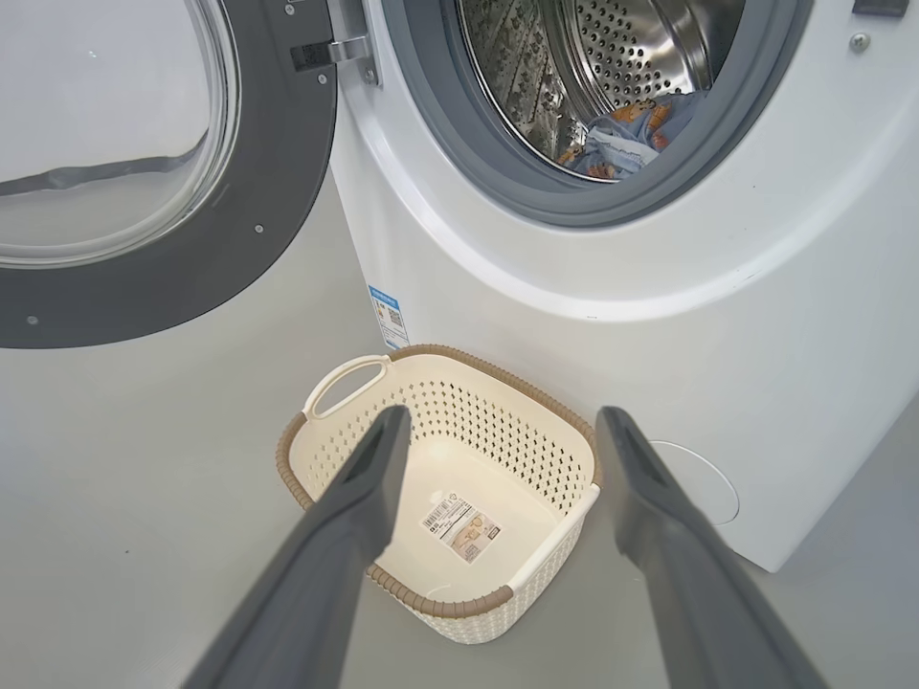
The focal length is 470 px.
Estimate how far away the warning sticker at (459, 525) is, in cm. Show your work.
True span ≈ 7.0 cm
Endpoints: (436, 506), (486, 546)
Apparent span = √((486 − 436)² + (546 − 506)²) = 64 px
Depth = focal length × true span ÷ apparent span = 470 × 7.0 ÷ 64 = 51.4 cm
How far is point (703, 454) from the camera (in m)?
0.393
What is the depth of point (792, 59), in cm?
22.9
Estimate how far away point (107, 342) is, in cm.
41.5
